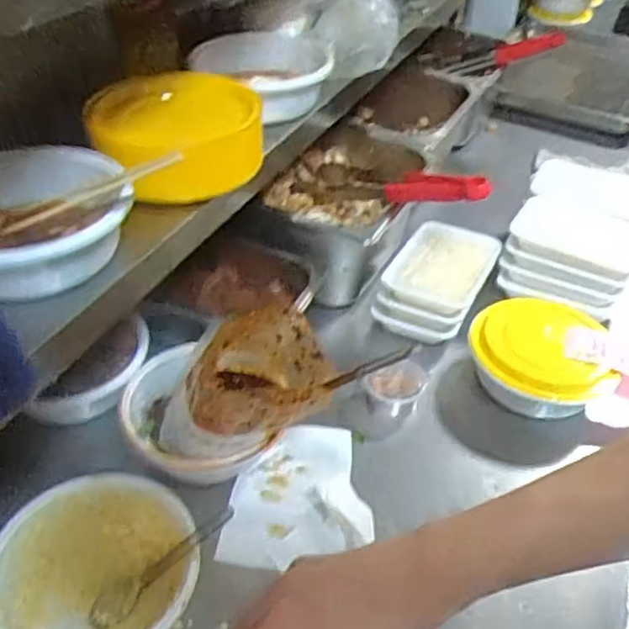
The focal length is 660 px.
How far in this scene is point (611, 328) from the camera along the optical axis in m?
0.879

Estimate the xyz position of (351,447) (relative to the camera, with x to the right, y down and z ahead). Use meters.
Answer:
(0.039, 0.142, 0.707)

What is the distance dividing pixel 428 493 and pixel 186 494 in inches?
9.90

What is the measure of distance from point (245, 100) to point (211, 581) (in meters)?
0.481

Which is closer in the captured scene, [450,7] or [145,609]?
[145,609]

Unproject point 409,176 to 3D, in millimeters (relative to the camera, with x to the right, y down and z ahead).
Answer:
(117, -171, 817)

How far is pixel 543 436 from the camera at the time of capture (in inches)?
30.39

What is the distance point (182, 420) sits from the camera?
24.11 inches

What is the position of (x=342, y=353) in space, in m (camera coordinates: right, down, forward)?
(0.038, 0.053, 0.900)

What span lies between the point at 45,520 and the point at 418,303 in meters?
0.469

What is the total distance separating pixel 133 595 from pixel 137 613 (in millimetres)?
15

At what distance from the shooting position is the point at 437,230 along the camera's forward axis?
0.903 meters

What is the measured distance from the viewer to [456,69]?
46.52 inches

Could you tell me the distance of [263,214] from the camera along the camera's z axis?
2.657 ft

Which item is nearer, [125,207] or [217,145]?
[125,207]

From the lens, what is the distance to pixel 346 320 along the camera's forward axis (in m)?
0.892

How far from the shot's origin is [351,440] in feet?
2.327

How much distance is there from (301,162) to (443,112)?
38.0 centimetres

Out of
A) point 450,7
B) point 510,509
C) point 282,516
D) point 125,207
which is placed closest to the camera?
point 510,509

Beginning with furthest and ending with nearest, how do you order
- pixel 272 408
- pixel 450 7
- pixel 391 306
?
pixel 450 7, pixel 391 306, pixel 272 408

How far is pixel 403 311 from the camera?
0.826m

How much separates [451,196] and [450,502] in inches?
13.64

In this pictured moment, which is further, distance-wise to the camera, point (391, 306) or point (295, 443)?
point (391, 306)
